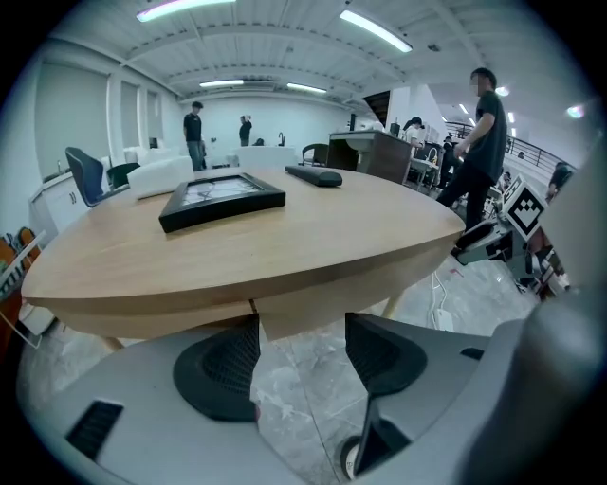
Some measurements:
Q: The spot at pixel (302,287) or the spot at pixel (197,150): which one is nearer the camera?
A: The spot at pixel (302,287).
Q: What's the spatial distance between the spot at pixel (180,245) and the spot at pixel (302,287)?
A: 8.4 centimeters.
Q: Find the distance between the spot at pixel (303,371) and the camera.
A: 33.9 centimeters.
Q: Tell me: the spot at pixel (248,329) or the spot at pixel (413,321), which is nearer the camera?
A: The spot at pixel (248,329).
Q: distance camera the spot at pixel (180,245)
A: 7.9 centimeters.
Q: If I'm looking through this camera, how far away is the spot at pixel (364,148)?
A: 108.5 centimeters.
